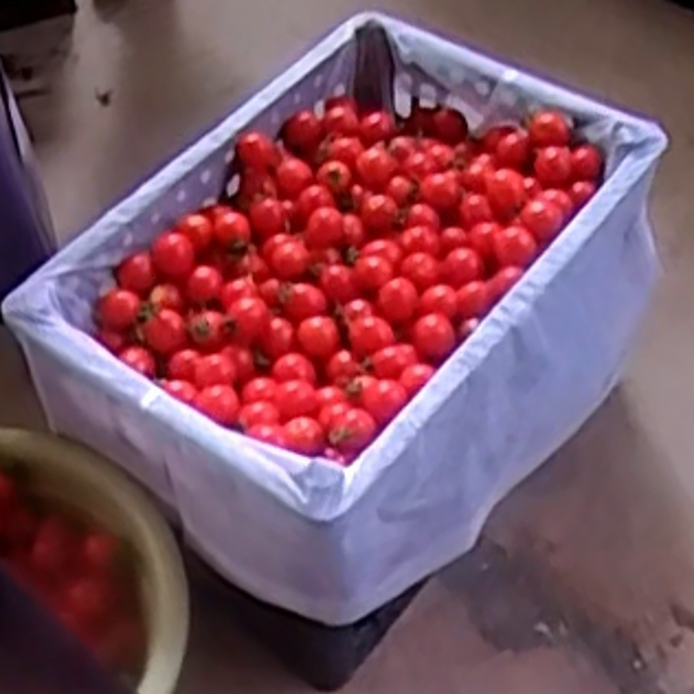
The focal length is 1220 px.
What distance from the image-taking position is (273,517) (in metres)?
0.643

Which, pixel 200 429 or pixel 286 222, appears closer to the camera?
pixel 200 429

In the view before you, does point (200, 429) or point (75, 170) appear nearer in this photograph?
point (200, 429)

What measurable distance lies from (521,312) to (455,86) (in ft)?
0.697

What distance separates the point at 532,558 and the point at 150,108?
0.529 m

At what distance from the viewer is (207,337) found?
0.700 metres

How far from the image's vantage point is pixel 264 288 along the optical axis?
2.357 feet

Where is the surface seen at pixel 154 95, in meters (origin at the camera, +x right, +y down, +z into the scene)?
(-0.171, -0.223, 1.069)

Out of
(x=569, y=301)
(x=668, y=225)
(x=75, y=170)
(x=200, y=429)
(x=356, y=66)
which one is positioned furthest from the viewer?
(x=75, y=170)

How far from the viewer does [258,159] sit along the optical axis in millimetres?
764

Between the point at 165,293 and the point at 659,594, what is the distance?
0.367m

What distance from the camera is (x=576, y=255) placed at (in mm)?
717

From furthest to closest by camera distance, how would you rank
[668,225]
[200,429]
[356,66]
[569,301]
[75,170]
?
[75,170]
[668,225]
[356,66]
[569,301]
[200,429]

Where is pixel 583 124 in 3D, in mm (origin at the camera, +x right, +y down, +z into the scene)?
(148, -140, 770)

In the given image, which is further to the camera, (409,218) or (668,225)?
(668,225)

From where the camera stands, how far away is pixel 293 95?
2.597ft

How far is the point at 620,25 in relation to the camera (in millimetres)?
1086

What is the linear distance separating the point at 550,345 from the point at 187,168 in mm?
242

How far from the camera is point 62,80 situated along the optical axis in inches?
39.07

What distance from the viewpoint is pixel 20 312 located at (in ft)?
2.179

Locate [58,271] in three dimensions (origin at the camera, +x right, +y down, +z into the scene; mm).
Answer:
(-166, -43, 695)

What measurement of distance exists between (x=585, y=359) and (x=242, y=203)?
0.230m

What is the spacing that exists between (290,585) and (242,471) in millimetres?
90
